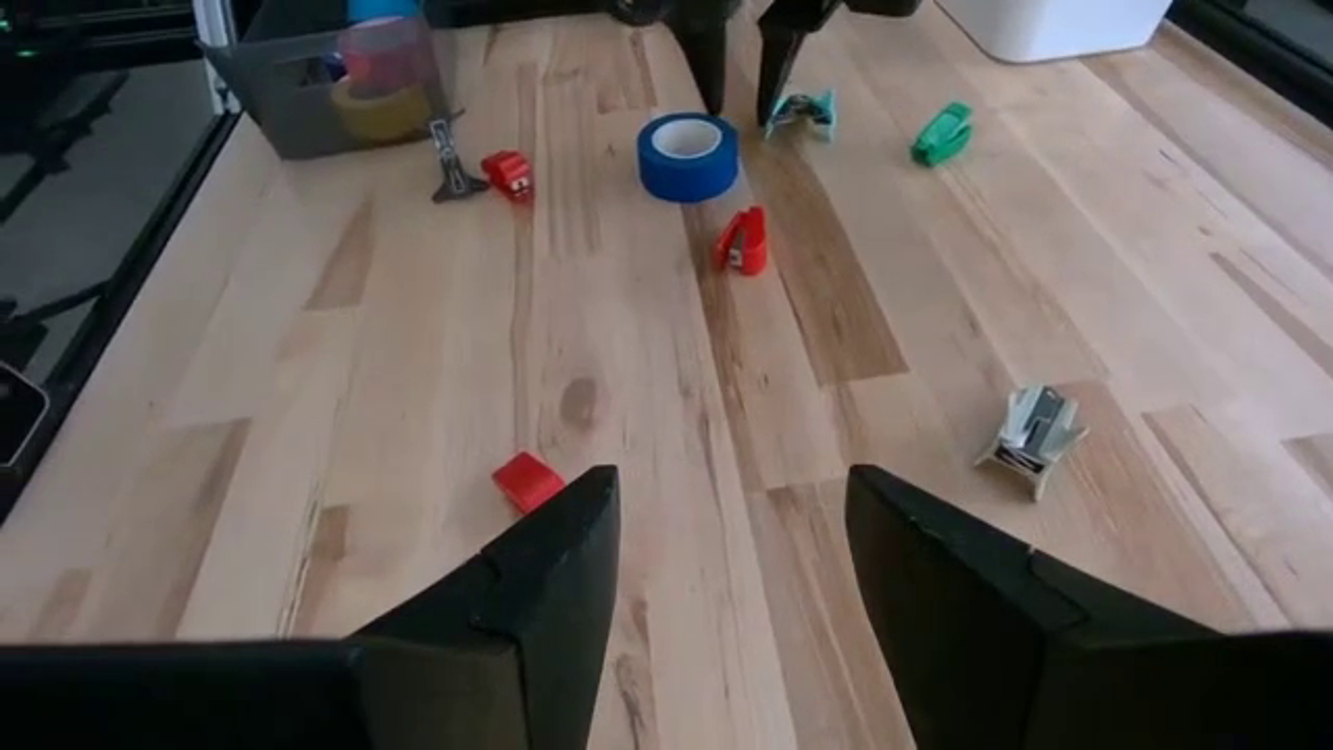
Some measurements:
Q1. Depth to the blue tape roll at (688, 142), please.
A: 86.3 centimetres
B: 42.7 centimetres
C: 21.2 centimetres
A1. B

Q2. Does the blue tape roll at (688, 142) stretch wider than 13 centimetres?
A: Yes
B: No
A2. B

